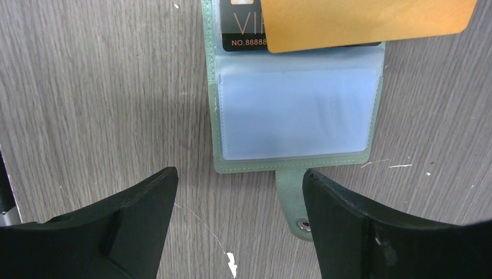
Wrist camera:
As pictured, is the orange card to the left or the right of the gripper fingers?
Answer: right
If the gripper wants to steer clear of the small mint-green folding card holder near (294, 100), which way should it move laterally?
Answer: left
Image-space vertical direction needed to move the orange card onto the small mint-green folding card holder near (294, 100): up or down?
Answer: down
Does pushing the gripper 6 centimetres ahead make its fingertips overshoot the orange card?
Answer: Yes
